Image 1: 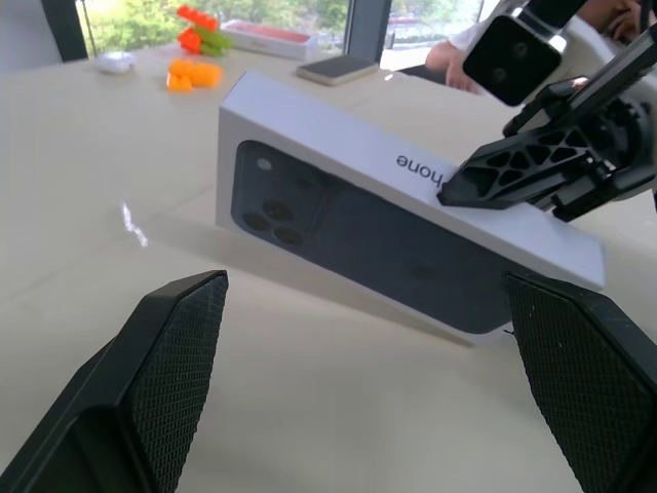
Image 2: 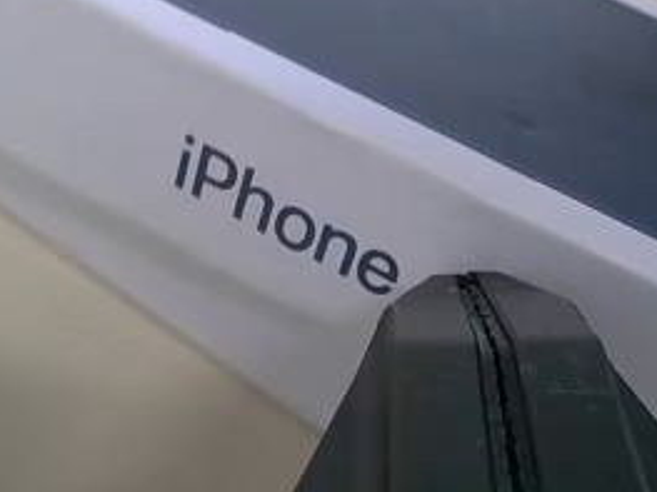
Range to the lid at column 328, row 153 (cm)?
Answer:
Seen from the camera, the lid at column 328, row 153 lies at a depth of 10.0 cm.
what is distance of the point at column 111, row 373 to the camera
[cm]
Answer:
The z-distance from the camera to the point at column 111, row 373 is 11.6 cm.
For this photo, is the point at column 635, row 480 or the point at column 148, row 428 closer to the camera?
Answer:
Looking at the point at column 635, row 480 and the point at column 148, row 428, the camera sits closer to the point at column 635, row 480.
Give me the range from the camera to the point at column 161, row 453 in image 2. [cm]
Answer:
The point at column 161, row 453 in image 2 is at a depth of 11.0 cm.
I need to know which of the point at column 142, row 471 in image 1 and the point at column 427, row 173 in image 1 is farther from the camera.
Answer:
Given the point at column 142, row 471 in image 1 and the point at column 427, row 173 in image 1, the farther one from the lens is the point at column 427, row 173 in image 1.
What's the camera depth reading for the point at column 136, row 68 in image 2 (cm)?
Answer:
The range from the camera to the point at column 136, row 68 in image 2 is 10.7 cm.
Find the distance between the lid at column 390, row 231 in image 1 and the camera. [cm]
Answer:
Relative to the camera, the lid at column 390, row 231 in image 1 sits at a depth of 19.4 cm.
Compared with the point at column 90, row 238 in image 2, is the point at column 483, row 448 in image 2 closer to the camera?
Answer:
Yes
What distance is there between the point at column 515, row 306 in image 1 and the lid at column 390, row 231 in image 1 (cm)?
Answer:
The point at column 515, row 306 in image 1 and the lid at column 390, row 231 in image 1 are 10.2 cm apart.
